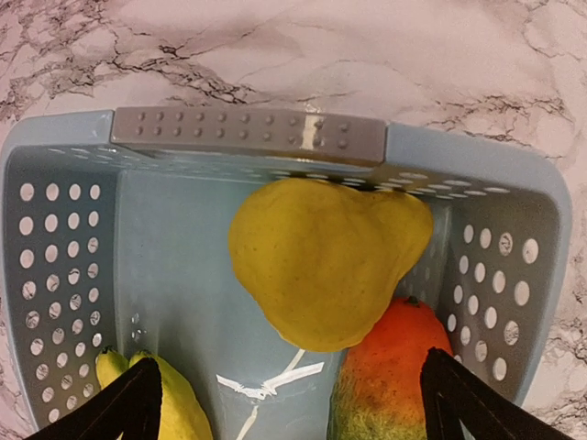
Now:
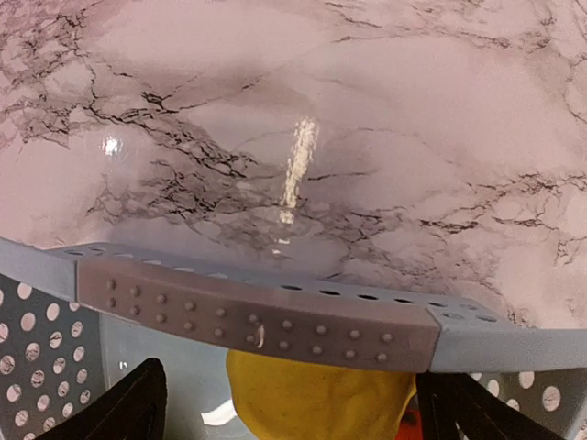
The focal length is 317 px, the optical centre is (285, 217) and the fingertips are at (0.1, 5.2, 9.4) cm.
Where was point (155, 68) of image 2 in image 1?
[169, 26]
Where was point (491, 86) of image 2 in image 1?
[451, 25]
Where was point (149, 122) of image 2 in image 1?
[165, 67]
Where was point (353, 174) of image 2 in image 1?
[335, 95]
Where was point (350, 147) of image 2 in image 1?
[331, 74]
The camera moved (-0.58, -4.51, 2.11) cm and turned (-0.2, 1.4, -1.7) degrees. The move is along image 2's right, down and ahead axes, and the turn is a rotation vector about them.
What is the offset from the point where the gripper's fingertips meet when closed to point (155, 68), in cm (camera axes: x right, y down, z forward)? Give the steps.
In image 1: (169, 26)
Lens distortion: too large to triangulate
Estimated depth ≈ 14.2 cm
Right of the camera ≈ -6.7 cm
Down from the camera ≈ -7.7 cm
Offset = (right, down, depth) - fingertips = (-6.7, -7.7, 14.2) - (0.1, 5.2, 9.4) = (-6.8, -12.9, 4.8) cm
Is that point where the fingertips would close? no
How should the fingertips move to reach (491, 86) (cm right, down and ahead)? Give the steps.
In image 1: (451, 25)
Lens distortion: too large to triangulate
Estimated depth ≈ 12.8 cm
Right of the camera ≈ 10.4 cm
Down from the camera ≈ -6.6 cm
Offset = (right, down, depth) - fingertips = (10.4, -6.6, 12.8) - (0.1, 5.2, 9.4) = (10.3, -11.8, 3.4) cm
Is that point where the fingertips would close? no
